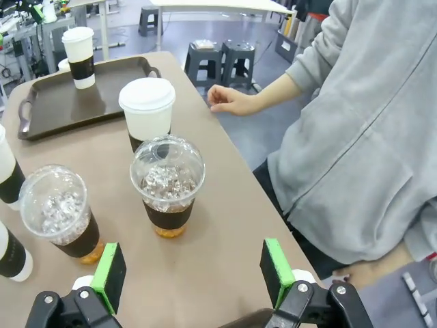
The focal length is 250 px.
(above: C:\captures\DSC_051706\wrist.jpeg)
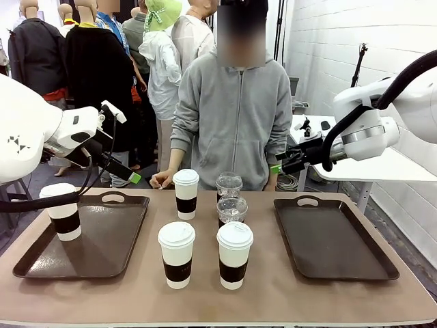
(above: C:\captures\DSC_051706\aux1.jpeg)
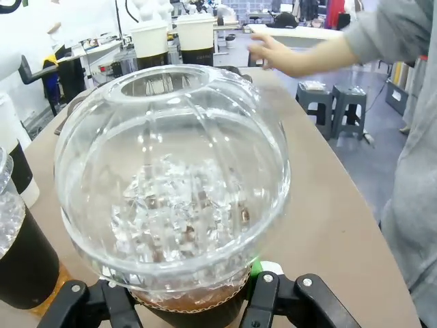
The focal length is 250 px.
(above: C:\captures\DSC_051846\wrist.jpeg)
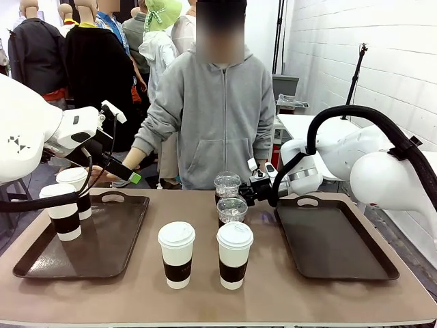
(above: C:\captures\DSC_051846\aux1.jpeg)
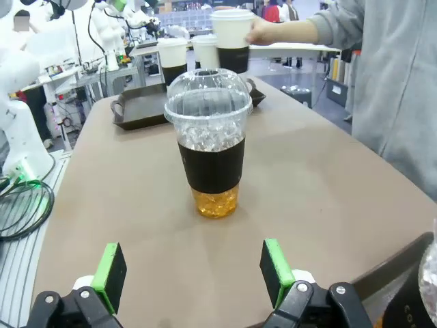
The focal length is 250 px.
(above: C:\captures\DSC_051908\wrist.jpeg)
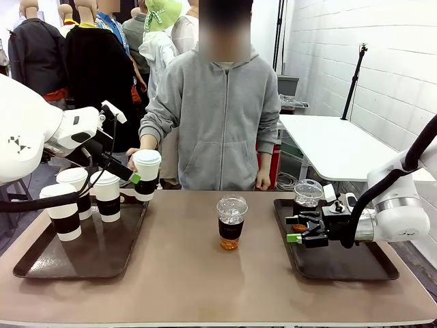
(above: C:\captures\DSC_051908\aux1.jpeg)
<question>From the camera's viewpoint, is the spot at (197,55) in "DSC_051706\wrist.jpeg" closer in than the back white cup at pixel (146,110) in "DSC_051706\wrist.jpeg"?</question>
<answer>no</answer>
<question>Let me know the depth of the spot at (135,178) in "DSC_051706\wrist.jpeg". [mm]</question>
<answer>Close to 273 mm.</answer>
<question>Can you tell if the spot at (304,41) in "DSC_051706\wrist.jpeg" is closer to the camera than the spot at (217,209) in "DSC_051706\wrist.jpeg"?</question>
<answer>no</answer>
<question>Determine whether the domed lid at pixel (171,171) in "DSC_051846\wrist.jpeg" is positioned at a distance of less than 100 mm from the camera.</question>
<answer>yes</answer>
